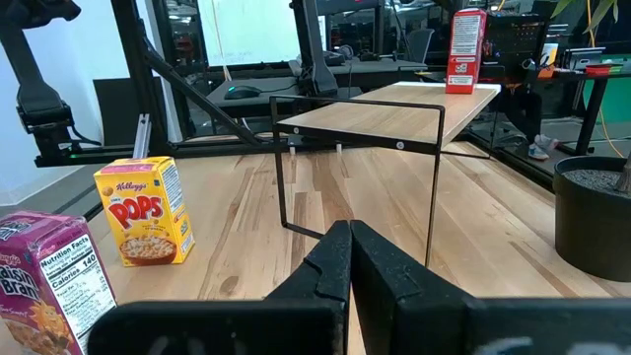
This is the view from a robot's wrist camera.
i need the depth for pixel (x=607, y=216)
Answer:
0.30 m
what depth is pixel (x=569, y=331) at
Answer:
0.04 m
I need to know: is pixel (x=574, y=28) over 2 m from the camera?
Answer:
yes
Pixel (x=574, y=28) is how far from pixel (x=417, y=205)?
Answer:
2.80 m
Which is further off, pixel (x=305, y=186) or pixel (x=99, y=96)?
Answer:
pixel (x=99, y=96)
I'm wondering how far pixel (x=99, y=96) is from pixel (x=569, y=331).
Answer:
3.96 m
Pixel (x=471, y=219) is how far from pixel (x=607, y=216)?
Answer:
0.16 m
